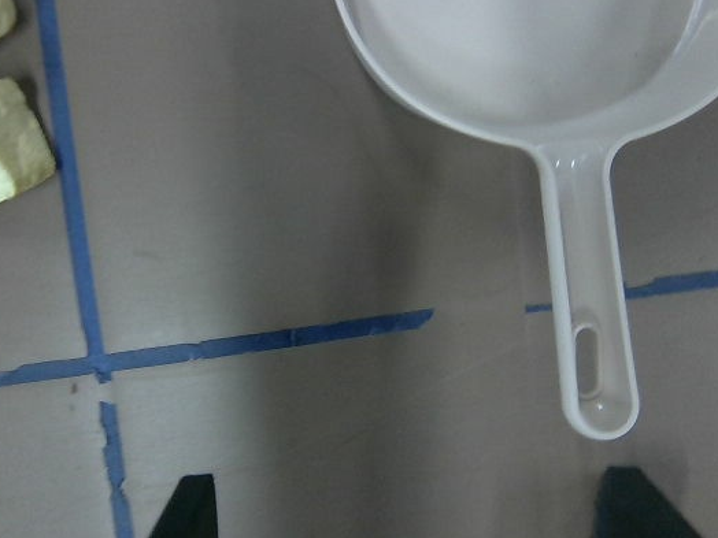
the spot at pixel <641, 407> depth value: 14.5 in
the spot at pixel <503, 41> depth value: 13.4 in
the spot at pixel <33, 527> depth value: 13.9 in
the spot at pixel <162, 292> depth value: 13.6 in
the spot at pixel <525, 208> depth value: 13.9 in
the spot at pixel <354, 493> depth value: 14.3 in
